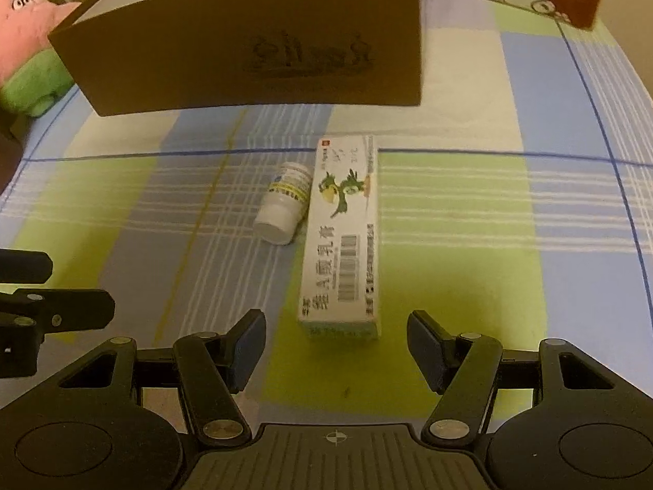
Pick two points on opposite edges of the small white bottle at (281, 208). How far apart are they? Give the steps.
True size: about 5.3 cm
Endpoints: (265, 240), (304, 165)
Apparent size = sqrt((304 - 265)^2 + (240 - 165)^2) = 85 px
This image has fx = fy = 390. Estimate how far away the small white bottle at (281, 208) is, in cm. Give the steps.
Distance from the camera = focal length * true size / apparent size = 390 * 5.3 / 85 = 24.3 cm
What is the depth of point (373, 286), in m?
0.185
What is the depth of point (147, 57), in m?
0.280
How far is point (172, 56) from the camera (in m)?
0.277
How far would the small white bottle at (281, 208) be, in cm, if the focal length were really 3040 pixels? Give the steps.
Distance from the camera = focal length * true size / apparent size = 3040 * 5.3 / 85 = 189.6 cm
